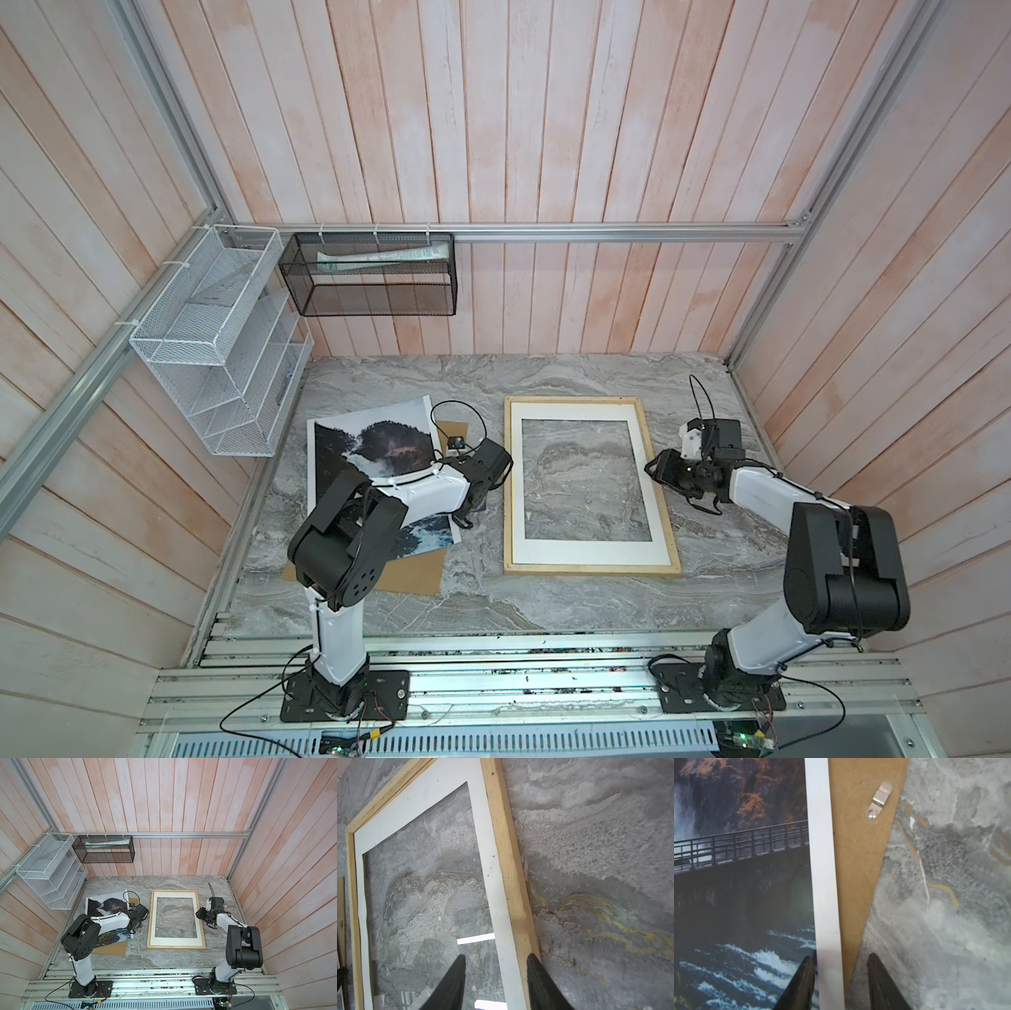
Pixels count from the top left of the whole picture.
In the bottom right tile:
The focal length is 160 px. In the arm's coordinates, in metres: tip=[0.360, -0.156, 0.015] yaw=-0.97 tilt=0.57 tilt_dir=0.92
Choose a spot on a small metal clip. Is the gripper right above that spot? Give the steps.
Small metal clip: pixel (879, 800)
Spot straight below the gripper: (839, 961)
Offset right in the image ≈ 0.026 m
Offset up in the image ≈ 0.093 m
Image right, in the arm's axes = (cos(yaw), sin(yaw)) = (cos(-0.97), sin(-0.97)) = (0.565, -0.825)
Image up, in the arm's axes = (-sin(yaw), cos(yaw)) = (0.825, 0.565)
Move = offset right * image right + offset up * image up = 0.026 * (0.565, -0.825) + 0.093 * (0.825, 0.565) = (0.091, 0.031) m
Goal = tip + move = (0.360, -0.156) + (0.091, 0.031) = (0.451, -0.125) m
Length of the move = sqrt(0.091^2 + 0.031^2) = 0.096 m
Lined up (within 0.02 m)? 0.096 >= 0.02, so no
